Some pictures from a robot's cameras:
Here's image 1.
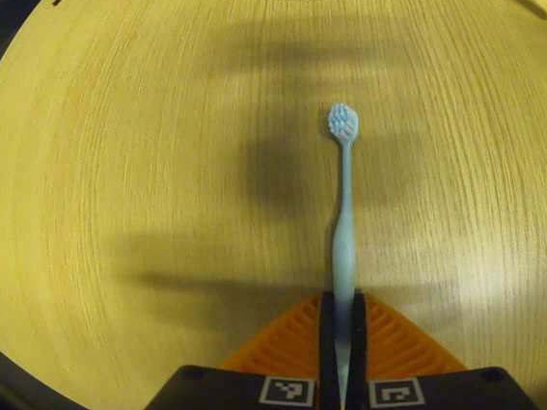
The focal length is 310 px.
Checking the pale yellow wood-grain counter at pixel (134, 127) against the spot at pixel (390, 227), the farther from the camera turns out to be the pale yellow wood-grain counter at pixel (134, 127).
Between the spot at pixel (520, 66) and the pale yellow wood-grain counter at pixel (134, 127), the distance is 26.5 centimetres.
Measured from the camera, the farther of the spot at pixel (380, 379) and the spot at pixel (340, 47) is the spot at pixel (340, 47).
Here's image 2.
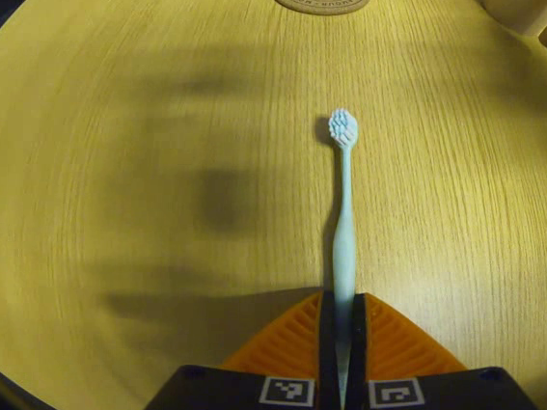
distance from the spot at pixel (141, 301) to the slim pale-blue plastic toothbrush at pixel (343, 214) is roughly 12.4 centimetres
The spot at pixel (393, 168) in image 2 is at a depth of 16.1 centimetres.
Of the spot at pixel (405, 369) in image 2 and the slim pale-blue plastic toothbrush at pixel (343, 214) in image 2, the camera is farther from the slim pale-blue plastic toothbrush at pixel (343, 214) in image 2.
